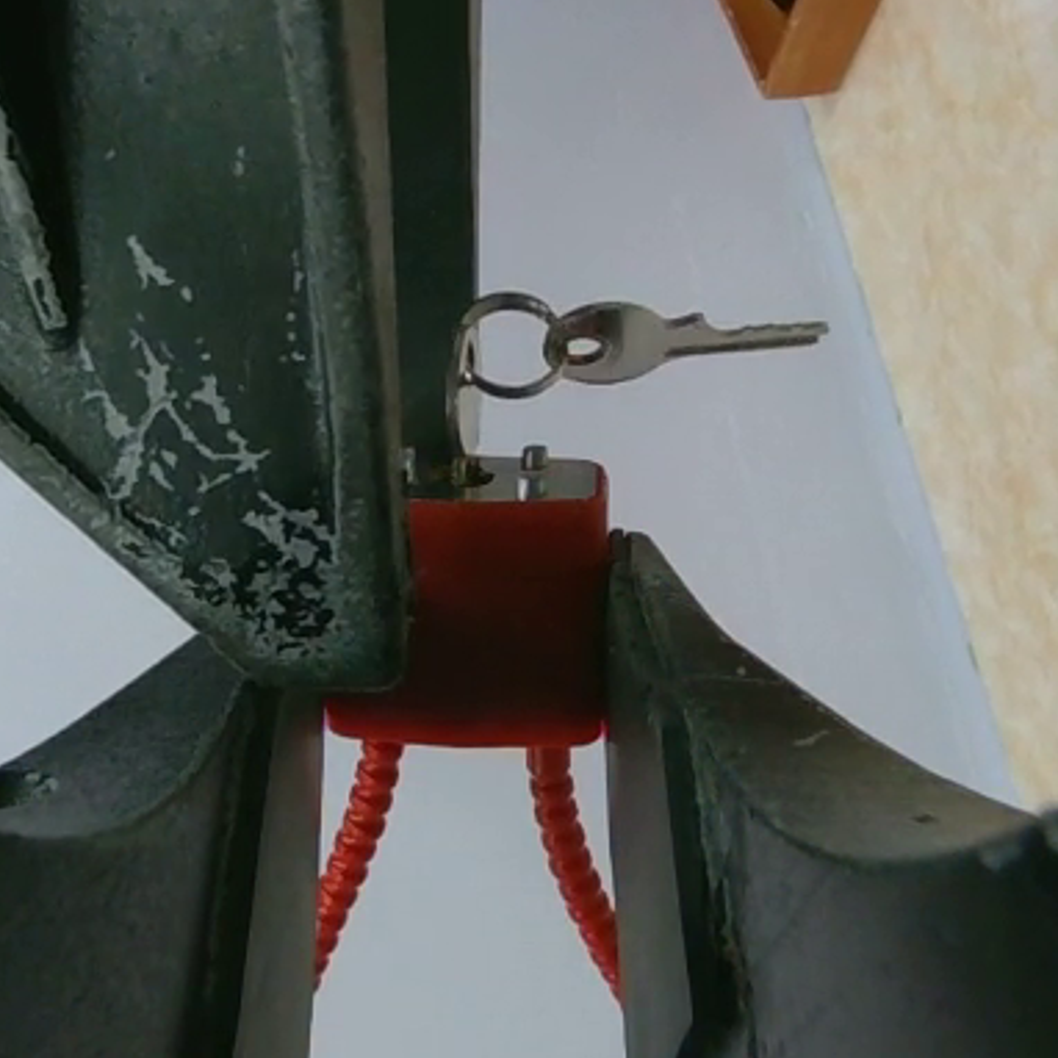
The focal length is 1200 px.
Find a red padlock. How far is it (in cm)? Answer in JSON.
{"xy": [499, 688], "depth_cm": 13.2}
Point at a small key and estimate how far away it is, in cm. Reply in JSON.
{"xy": [613, 342], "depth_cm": 14.2}
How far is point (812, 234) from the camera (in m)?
0.77
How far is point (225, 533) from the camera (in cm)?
8.6
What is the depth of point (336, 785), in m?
0.63
